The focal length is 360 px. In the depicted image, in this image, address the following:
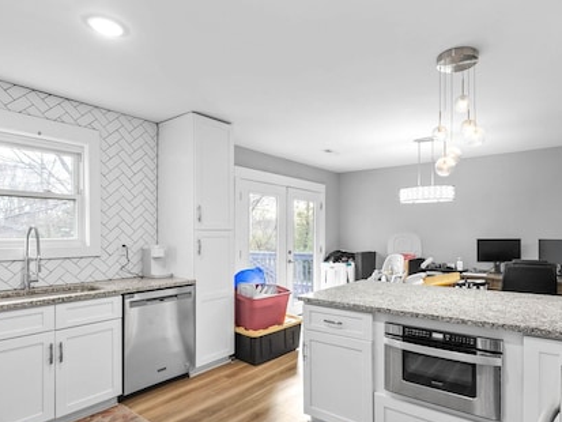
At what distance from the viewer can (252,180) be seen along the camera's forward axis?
4.79 meters

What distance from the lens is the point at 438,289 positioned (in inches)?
96.8

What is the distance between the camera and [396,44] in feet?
6.82

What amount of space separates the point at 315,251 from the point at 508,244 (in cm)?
291

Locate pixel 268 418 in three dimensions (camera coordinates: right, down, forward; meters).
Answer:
(-0.07, 1.46, 2.48)

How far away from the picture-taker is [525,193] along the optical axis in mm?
4557

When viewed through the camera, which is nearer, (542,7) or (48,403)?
(542,7)

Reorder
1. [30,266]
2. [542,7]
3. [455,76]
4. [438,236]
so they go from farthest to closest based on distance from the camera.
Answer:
[438,236], [30,266], [455,76], [542,7]

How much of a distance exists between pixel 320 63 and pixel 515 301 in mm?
1943

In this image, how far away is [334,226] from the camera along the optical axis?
641 cm

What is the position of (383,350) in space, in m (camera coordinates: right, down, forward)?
(0.60, 0.80, 1.96)

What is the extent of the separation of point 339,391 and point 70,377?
6.13ft

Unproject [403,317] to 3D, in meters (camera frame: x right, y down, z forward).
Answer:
(0.69, 0.59, 1.88)

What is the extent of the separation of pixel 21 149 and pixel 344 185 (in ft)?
15.4

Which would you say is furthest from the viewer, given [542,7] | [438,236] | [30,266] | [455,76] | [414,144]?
[438,236]

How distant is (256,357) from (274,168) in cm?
267

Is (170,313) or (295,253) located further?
(295,253)

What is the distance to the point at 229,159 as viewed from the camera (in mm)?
3746

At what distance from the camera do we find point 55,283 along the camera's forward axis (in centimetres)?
310

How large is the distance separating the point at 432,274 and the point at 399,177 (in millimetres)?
1838

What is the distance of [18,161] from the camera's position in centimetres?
310

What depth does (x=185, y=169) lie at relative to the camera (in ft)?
11.5
